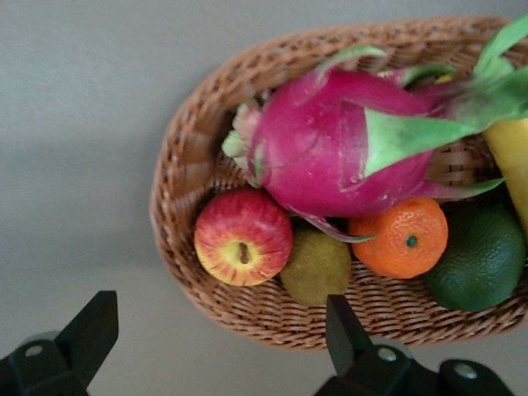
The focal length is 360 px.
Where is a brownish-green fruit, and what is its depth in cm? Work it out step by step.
Pixel: (475, 276)
Edges: (458, 309), (500, 205)
Apparent size = sqrt((500 - 458)**2 + (309 - 205)**2) = 112 px
Physical size ~ 8.6 cm
Distance from the camera = focal length * physical size / apparent size = 360 * 8.6 / 112 = 27.6 cm
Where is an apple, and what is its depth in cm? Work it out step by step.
Pixel: (243, 237)
Edges: (242, 187), (242, 285)
Apparent size = 285 - 187 = 98 px
Physical size ~ 7.0 cm
Distance from the camera = focal length * physical size / apparent size = 360 * 7.0 / 98 = 25.7 cm
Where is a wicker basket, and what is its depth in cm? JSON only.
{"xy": [398, 309], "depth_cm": 30.1}
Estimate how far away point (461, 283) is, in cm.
26.1
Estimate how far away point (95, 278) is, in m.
0.34
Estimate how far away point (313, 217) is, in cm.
23.9
